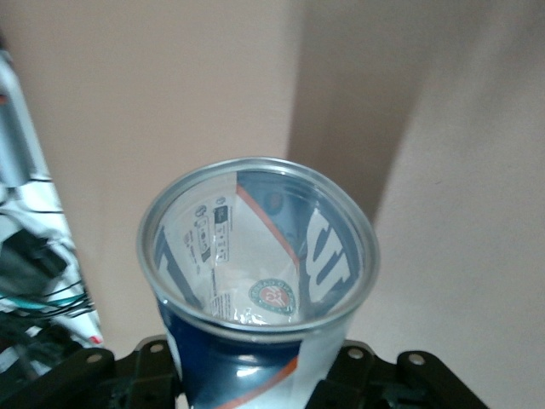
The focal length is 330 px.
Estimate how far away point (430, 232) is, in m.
0.233
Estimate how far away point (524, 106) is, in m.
0.172
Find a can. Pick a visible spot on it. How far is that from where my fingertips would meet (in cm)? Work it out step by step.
Where the fingertips would meet: at (254, 332), depth ≈ 16.4 cm
Can: at (258, 253), depth ≈ 14.6 cm
Forward = object depth − fingertip depth = 14.6 − 16.4 = -1.8 cm
Right of the fingertips ≈ 0.3 cm
Down from the fingertips ≈ -4.2 cm
Distance = √(forward² + right² + down²) = √((-1.8)² + 0.3² + (-4.2)²) = 4.6 cm
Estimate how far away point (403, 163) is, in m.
0.212
